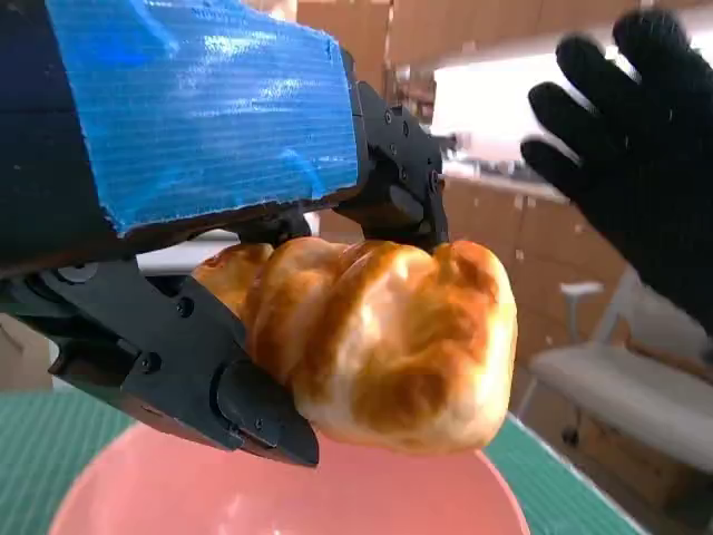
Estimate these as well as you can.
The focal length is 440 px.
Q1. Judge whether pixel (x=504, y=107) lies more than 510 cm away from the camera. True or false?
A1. False

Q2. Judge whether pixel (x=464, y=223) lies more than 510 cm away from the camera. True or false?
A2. False

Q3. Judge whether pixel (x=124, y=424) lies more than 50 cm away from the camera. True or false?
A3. False

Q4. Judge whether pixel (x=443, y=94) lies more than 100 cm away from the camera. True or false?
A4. True

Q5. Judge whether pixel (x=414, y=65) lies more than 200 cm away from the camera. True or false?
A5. True

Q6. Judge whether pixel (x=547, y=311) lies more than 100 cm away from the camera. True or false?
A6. True

